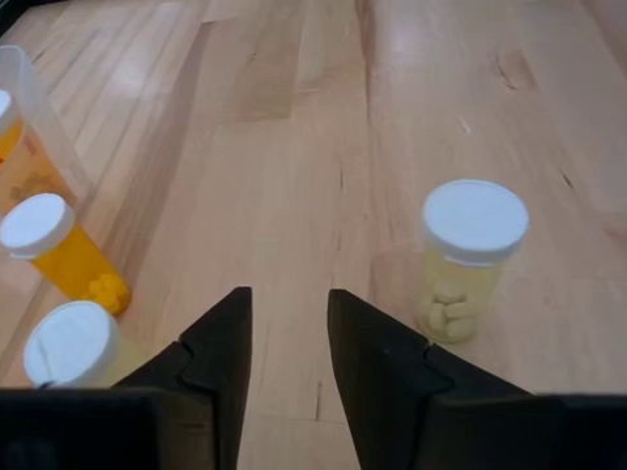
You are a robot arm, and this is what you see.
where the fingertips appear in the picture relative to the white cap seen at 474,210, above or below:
below
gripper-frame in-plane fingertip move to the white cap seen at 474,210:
right 4.9 centimetres, up 2.3 centimetres
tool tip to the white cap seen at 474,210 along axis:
1.5 centimetres
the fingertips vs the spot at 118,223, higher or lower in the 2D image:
lower
